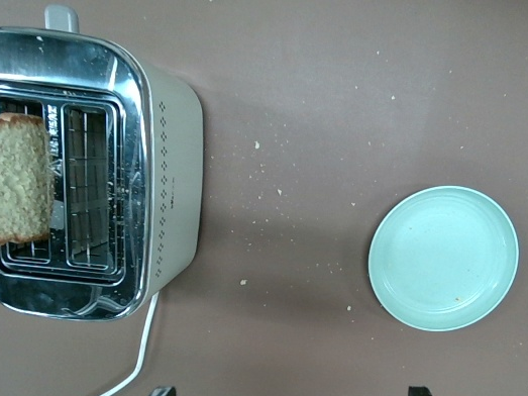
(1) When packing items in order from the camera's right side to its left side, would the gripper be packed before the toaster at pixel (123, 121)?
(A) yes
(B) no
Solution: (A)
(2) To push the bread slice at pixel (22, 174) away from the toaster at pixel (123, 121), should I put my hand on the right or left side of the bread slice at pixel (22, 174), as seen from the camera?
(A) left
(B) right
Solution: (B)
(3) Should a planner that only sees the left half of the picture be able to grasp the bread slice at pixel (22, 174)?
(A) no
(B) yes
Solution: (B)
